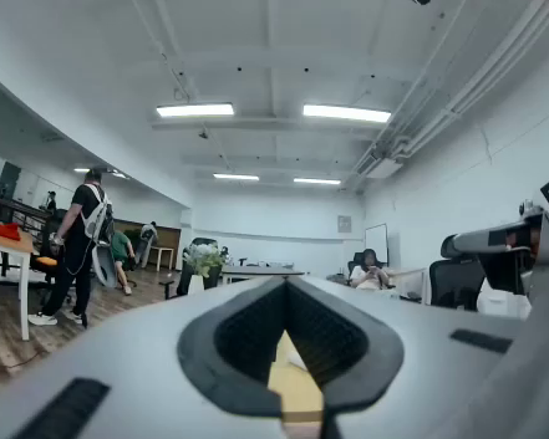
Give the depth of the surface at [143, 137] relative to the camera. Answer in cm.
330.1
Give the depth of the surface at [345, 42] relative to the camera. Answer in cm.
167.4
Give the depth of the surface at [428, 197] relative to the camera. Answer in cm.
285.4
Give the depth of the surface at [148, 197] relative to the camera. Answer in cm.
537.4
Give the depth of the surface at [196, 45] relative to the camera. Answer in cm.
181.4
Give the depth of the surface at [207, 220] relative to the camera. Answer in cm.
565.0
